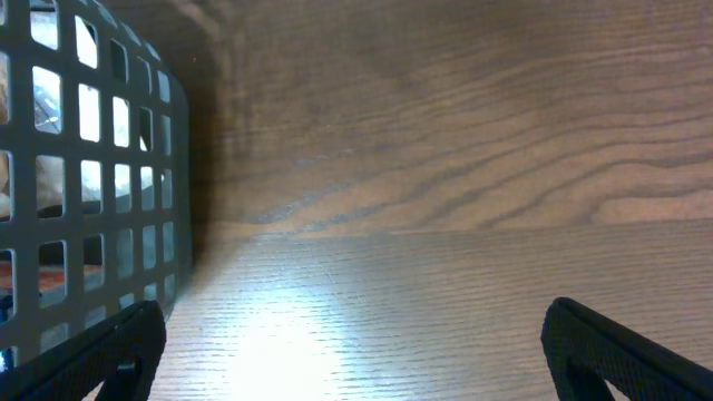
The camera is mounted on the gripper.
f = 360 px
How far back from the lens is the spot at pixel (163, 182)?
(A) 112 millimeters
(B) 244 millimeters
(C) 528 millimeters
B
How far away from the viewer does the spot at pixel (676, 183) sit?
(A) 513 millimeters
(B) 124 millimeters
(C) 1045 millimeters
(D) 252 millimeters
D
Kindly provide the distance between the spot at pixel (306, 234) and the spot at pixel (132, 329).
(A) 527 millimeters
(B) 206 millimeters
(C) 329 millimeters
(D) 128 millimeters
B
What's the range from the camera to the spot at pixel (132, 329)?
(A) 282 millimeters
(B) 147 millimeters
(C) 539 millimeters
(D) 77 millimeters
D
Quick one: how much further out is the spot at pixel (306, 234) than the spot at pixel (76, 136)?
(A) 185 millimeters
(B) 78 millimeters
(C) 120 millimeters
C
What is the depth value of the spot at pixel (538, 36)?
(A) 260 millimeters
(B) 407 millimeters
A
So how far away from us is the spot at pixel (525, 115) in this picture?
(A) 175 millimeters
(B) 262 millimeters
B
